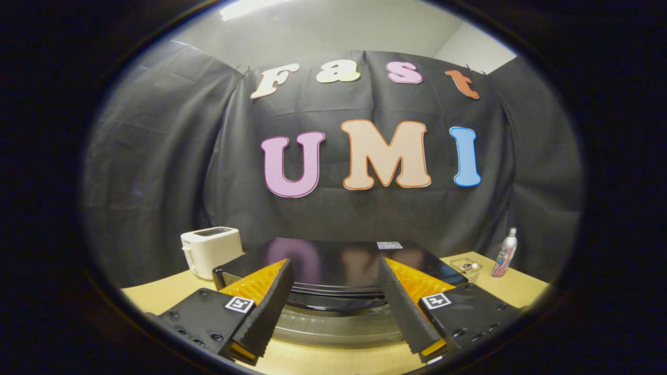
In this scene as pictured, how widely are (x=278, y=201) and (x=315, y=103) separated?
0.552 metres

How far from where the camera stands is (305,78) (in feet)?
2.394

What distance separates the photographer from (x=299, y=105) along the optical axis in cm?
71.2

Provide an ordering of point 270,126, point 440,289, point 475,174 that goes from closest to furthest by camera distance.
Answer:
1. point 440,289
2. point 475,174
3. point 270,126

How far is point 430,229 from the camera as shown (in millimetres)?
624

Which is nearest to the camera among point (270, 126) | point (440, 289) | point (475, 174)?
point (440, 289)

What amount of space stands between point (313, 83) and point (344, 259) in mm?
933

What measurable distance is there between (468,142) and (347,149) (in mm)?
573

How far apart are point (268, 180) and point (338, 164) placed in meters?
0.323

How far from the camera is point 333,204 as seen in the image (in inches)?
26.49

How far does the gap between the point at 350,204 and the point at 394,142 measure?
1.096 ft

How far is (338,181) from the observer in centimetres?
66.7

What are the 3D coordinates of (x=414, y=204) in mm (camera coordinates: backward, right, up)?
(-630, 302, -46)

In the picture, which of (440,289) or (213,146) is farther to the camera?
(213,146)

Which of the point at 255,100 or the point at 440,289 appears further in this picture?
the point at 255,100

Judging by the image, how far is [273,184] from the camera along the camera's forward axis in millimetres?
715

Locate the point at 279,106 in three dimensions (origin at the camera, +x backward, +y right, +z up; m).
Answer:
(-0.734, -0.300, 0.519)

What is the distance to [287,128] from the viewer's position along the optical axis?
2.343ft

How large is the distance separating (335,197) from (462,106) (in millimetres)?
852

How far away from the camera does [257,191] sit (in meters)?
0.729

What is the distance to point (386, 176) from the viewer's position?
2.098ft

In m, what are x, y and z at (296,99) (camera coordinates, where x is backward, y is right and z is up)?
(-0.721, -0.211, 0.553)

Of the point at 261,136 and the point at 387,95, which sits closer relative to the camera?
the point at 387,95
